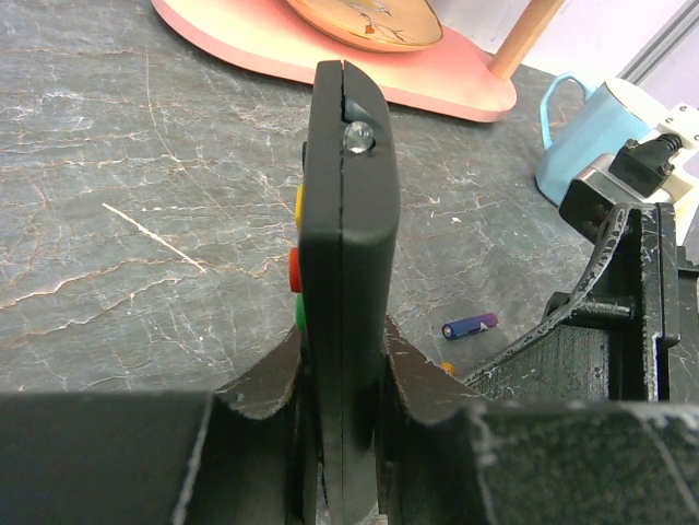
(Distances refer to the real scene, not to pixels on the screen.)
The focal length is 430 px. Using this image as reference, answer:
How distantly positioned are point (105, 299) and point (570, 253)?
1.239ft

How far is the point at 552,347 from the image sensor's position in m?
0.147

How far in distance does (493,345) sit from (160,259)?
0.218 meters

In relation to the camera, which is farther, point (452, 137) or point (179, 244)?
point (452, 137)

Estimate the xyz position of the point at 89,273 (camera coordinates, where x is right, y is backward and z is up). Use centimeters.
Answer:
(-13.4, -21.3, -0.5)

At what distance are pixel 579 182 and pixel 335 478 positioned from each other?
0.179 meters

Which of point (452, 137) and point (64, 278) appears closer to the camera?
point (64, 278)

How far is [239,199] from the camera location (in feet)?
0.919

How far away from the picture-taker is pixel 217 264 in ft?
0.807

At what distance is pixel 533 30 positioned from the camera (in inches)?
18.10

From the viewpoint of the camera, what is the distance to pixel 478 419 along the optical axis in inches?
1.36

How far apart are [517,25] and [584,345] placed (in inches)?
17.66

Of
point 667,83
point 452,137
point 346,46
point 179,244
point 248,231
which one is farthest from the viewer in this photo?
point 667,83

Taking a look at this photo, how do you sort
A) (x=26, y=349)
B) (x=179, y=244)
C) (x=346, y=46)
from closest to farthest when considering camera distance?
(x=26, y=349)
(x=179, y=244)
(x=346, y=46)

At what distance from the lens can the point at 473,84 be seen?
465 mm

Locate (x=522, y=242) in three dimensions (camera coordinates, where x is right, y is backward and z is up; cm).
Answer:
(14.7, -37.8, 1.9)

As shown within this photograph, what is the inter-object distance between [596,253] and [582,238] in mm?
306

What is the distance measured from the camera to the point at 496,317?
29.7cm

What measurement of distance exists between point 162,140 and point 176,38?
12.8 cm

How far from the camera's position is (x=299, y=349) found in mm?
101

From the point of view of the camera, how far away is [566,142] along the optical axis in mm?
404

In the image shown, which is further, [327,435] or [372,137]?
[327,435]

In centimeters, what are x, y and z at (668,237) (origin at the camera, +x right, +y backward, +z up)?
(10.4, -14.1, 0.9)
